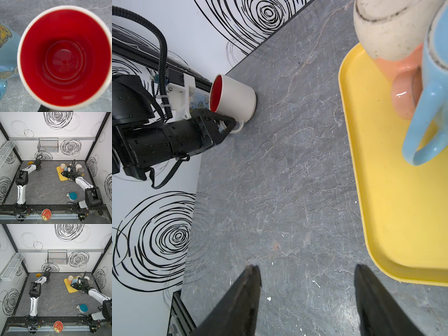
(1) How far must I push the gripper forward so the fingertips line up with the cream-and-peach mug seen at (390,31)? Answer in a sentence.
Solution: Counting only the direction the gripper points, the cream-and-peach mug seen at (390,31) is ahead of the jaw tips by 10.5 centimeters.
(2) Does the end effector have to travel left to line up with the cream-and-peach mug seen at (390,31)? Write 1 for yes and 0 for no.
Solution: 0
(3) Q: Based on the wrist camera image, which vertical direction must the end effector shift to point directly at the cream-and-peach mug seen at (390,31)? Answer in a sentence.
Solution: For pointing at the cream-and-peach mug seen at (390,31), the required shift in the wrist image is up.
